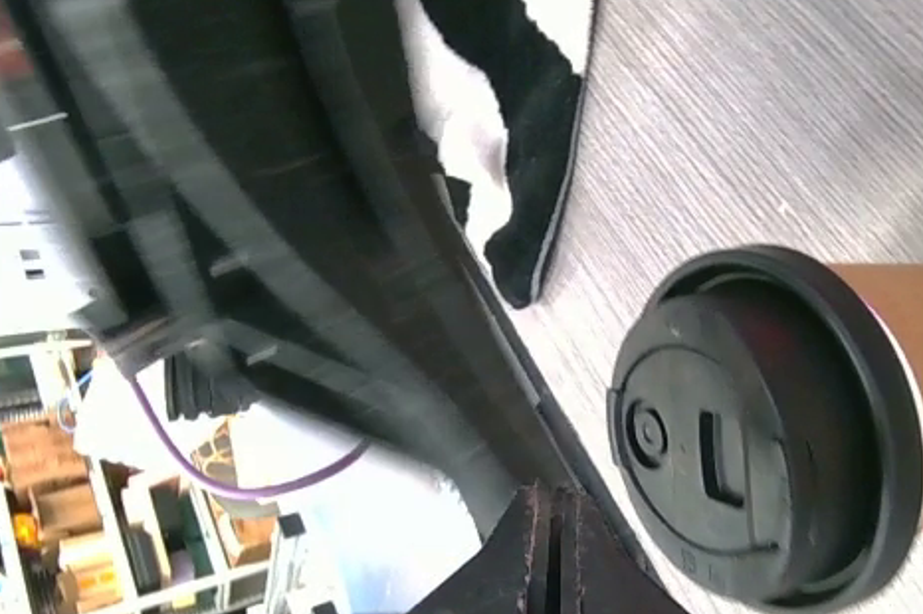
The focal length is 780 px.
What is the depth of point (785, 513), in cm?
15.5
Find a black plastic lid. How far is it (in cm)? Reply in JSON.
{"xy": [763, 422], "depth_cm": 15.5}
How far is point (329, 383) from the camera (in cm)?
16.4
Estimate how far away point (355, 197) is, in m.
0.136
